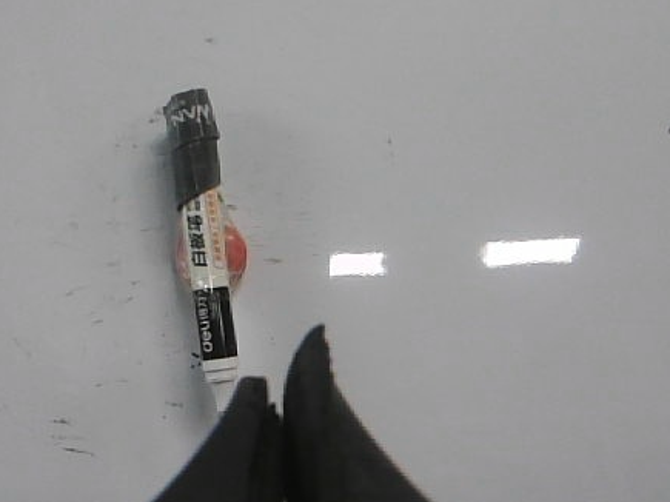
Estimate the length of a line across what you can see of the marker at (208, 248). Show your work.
Actual span ≈ 1.7 cm
Opposite edges: (183, 252), (225, 247)
Span in pixels = √((225 − 183)² + (252 − 247)²) = 42 px
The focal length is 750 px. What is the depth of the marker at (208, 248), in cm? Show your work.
Distance = focal length × actual span ÷ span in pixels = 750 × 1.7 ÷ 42 = 30.4 cm
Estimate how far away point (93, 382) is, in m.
0.32
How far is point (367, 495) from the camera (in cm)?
8.4
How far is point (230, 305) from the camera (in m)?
0.31
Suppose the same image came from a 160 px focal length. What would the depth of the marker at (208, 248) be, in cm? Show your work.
Distance = focal length × actual span ÷ span in pixels = 160 × 1.7 ÷ 42 = 6.5 cm
